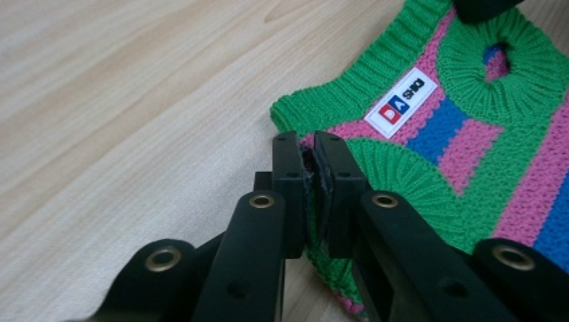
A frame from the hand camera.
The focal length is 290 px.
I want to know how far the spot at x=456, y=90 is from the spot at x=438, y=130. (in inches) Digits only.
1.0
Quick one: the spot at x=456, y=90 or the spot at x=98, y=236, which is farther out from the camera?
spot at x=456, y=90
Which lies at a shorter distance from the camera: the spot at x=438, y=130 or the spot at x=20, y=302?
spot at x=20, y=302
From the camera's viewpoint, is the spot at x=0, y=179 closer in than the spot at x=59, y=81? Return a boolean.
true
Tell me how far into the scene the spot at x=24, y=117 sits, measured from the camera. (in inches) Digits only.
5.1
